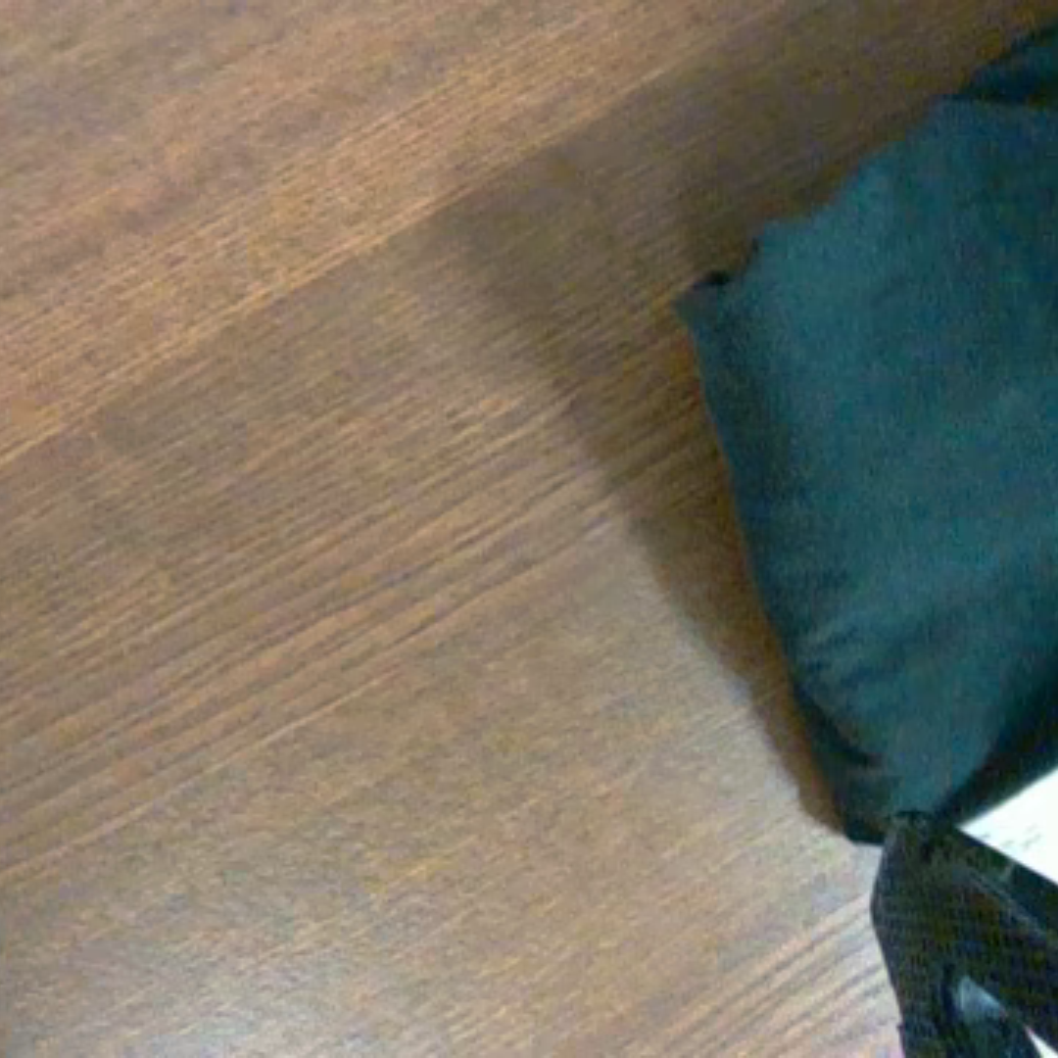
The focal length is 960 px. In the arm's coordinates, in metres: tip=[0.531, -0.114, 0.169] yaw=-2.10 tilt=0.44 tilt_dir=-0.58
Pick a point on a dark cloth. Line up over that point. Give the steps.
Dark cloth: pixel (1038, 354)
Spot straight below the gripper: (419, 638)
Gap right in the image ≈ 0.162 m
Gap up in the image ≈ 0.077 m
Image right, in the arm's axes = (cos(yaw), sin(yaw)) = (cos(-2.10), sin(-2.10)) = (-0.505, -0.863)
Image up, in the arm's axes = (-sin(yaw), cos(yaw)) = (0.863, -0.505)
Move = gap right × image right + gap up × image up = 0.162 × (-0.505, -0.863) + 0.077 × (0.863, -0.505) = (-0.015, -0.179) m
New position = tip + move = (0.531, -0.114) + (-0.015, -0.179) = (0.516, -0.293) m
Length of the move = √((-0.015)² + (-0.179)²) = 0.180 m
Lined up to begin with (within 0.02 m)? 0.180 ≥ 0.02, so no
